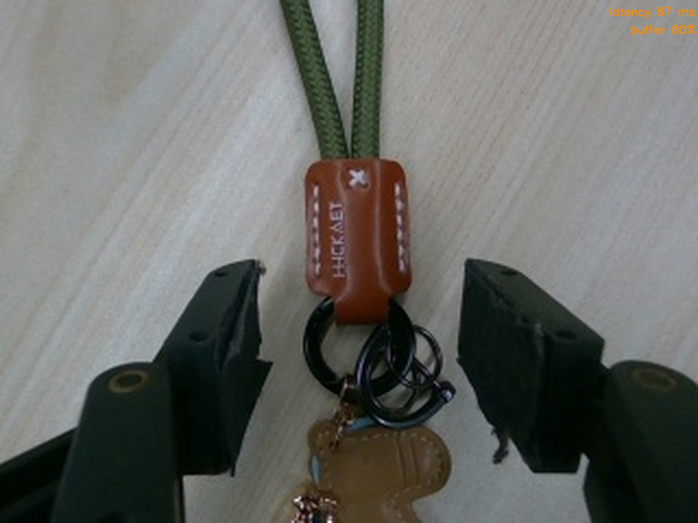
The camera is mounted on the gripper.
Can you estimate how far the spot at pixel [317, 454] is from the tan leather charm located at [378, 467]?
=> 1.5 cm.
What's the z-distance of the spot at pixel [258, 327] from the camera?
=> 11.7 cm.
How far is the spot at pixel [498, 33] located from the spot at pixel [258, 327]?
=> 9.8 cm.
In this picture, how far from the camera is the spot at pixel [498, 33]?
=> 12.5 cm.
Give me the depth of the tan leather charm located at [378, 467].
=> 11.5 cm.
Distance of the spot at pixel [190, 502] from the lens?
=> 11.9 cm.
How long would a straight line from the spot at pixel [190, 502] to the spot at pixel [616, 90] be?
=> 15.3 cm.
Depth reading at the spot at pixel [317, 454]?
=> 11.5 cm.
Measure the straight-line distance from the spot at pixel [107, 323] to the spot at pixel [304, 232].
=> 5.6 cm.
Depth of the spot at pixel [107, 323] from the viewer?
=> 11.9 cm.
